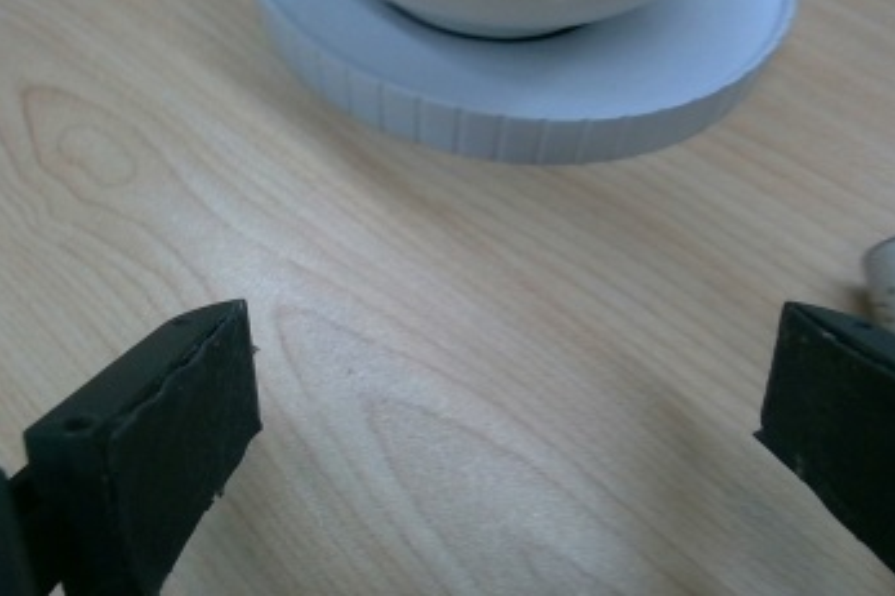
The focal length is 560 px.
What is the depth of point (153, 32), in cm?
16.0
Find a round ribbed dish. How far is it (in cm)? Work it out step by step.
Location: (591, 94)
Edges: (295, 69), (757, 69)
Size in the image = 757 - 295 = 462 px
Physical size: about 12.3 cm
Depth = focal length * physical size / size in the image = 560 * 12.3 / 462 = 14.9 cm
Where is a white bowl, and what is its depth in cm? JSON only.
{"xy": [504, 9], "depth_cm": 12.2}
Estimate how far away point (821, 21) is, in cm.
18.2
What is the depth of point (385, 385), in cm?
11.3
